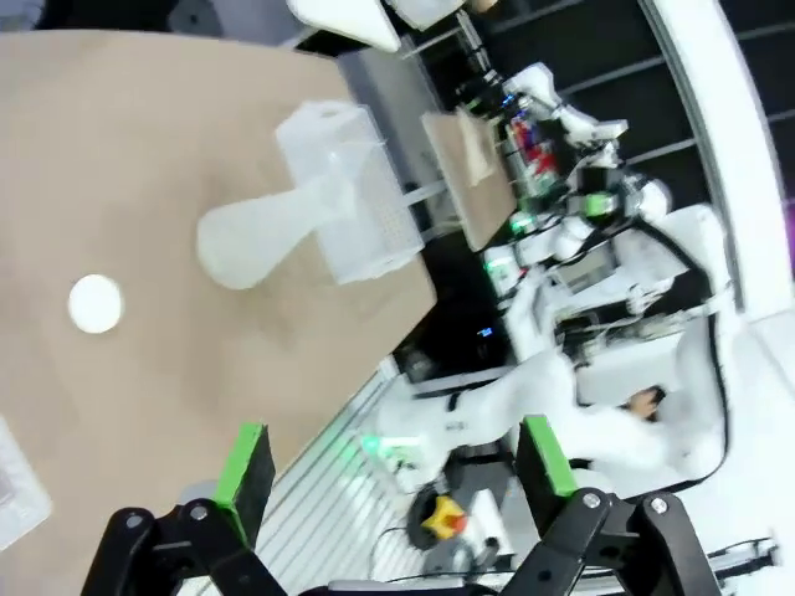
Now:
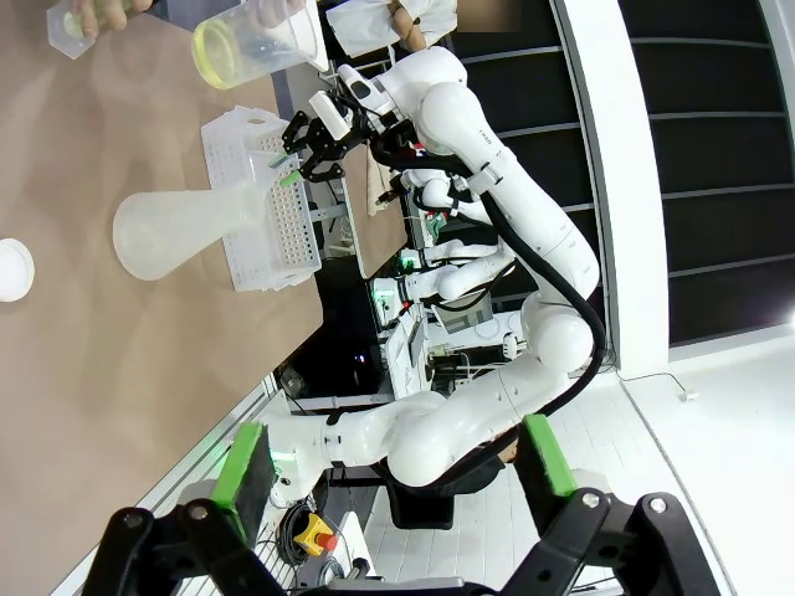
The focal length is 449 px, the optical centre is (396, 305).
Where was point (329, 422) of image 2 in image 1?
[450, 403]
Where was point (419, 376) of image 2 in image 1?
[545, 343]
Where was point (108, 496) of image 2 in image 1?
hidden
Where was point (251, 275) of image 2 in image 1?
[349, 266]
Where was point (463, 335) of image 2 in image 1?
[588, 294]
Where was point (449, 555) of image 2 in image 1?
hidden
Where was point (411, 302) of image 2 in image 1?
[528, 267]
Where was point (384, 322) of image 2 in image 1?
[501, 292]
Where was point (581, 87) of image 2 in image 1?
[657, 19]
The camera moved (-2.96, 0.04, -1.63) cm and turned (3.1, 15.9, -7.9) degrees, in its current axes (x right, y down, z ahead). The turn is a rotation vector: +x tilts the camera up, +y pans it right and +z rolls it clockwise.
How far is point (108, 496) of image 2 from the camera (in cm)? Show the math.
Match in image 1: hidden, so can't triangulate
Depth by eye ~ 35.3 cm
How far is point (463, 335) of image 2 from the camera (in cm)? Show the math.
Match in image 1: (588, 294)
Lens distortion: too large to triangulate
Depth by eye ~ 302.7 cm
